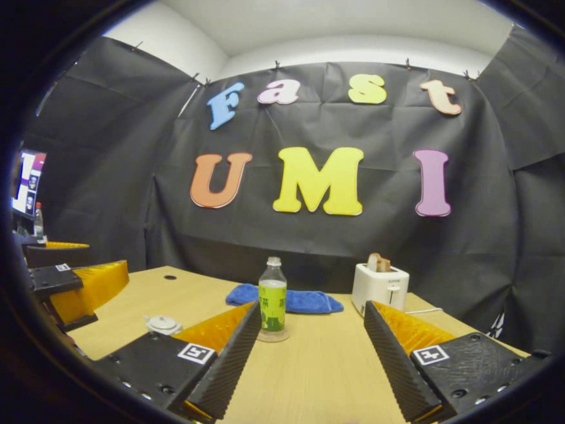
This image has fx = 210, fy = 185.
Comparing the surface at <404, 175> with the surface at <315, 140>, the object at greater depth is the surface at <315, 140>.
Looking at the surface at <414, 293> and the surface at <335, 366>, the one further back is the surface at <414, 293>.
The distance from the camera to the surface at <206, 119> is 1113 millimetres.
Relative to the camera, the surface at <429, 151> sits at a depth of 647 millimetres.
Seen from the camera, the surface at <429, 219> lies at a depth of 623 millimetres.
